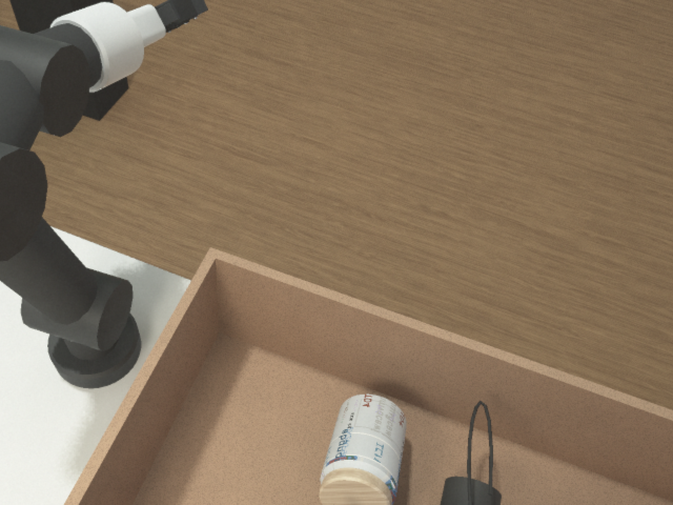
- the jar at (364, 453) depth from viewpoint (centimetres): 59.0
- distance the jar at (364, 453) to pixel (182, 419) (centimetres): 23.0
- closer one (pixel (644, 116), pixel (57, 286)): pixel (57, 286)
